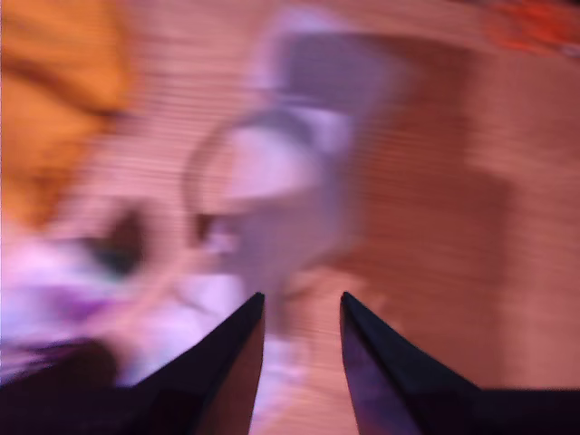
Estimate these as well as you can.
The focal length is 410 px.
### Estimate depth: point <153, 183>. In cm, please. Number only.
22

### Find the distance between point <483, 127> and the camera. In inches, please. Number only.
10

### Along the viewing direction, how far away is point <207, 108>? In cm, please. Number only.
22

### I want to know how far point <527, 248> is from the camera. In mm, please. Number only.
277

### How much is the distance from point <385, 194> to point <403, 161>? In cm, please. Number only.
2

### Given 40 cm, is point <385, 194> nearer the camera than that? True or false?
true

